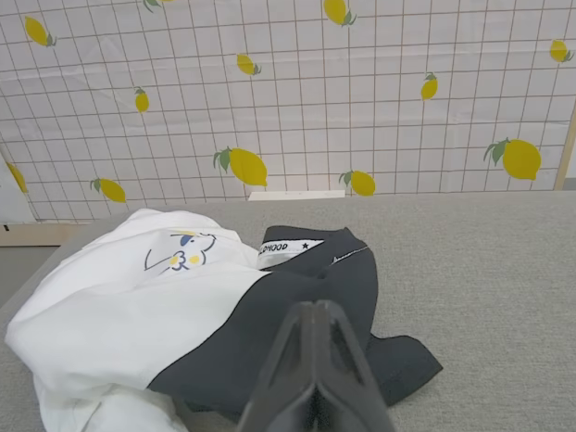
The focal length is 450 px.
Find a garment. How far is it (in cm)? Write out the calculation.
Location: (144, 325)
Endpoints: (38, 398), (374, 263)
Apparent span = sqrt((374 - 38)^2 + (398 - 263)^2) = 362 px
Actual span ≈ 21.0 cm
Distance = focal length * actual span / apparent span = 450 * 21.0 / 362 = 26.1 cm
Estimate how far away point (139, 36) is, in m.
0.862
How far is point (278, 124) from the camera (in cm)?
94.5
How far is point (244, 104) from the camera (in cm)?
92.5
